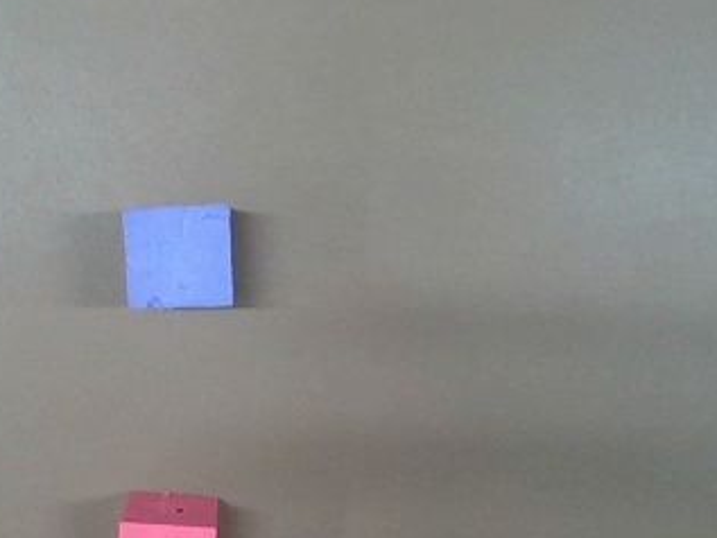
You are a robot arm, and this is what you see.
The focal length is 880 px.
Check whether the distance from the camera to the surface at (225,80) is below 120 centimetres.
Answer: Yes
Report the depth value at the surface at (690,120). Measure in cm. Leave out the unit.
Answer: 60.9
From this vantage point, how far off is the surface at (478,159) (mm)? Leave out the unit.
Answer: 589
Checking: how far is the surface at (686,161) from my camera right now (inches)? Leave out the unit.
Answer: 24.0
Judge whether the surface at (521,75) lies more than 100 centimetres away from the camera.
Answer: No
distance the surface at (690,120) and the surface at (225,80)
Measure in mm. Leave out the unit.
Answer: 299
